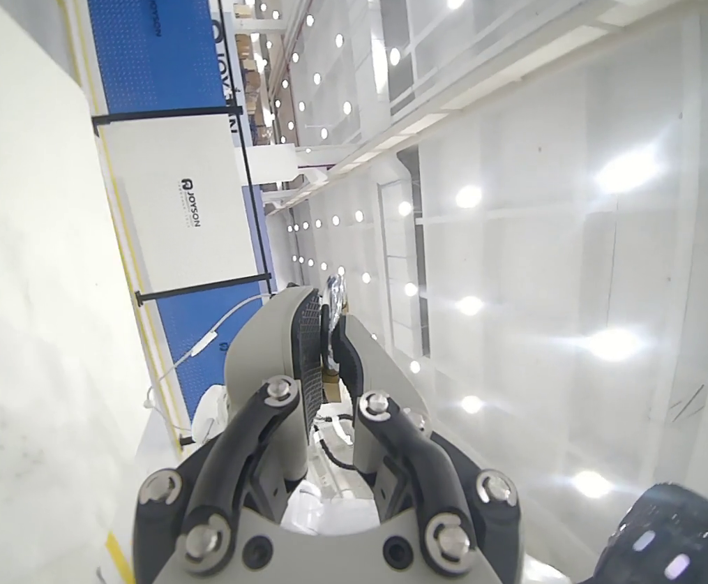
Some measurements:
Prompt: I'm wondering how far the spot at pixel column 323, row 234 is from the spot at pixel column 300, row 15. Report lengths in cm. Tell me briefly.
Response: They're about 398 centimetres apart.

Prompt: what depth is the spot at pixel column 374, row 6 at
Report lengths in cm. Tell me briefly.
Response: The camera is 482 centimetres from the spot at pixel column 374, row 6.

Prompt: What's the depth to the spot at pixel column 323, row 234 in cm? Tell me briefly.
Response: Somewhere near 767 centimetres.

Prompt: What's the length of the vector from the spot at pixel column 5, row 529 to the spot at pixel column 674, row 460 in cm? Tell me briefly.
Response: Estimated: 503 centimetres.

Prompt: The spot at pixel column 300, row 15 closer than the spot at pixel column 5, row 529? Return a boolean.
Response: false

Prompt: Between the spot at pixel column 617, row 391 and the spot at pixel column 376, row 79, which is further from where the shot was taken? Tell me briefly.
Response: That's the spot at pixel column 376, row 79.

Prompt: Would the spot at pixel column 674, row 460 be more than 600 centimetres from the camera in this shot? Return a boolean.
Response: false

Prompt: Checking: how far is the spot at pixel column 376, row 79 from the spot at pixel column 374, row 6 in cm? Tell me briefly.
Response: About 93 centimetres.

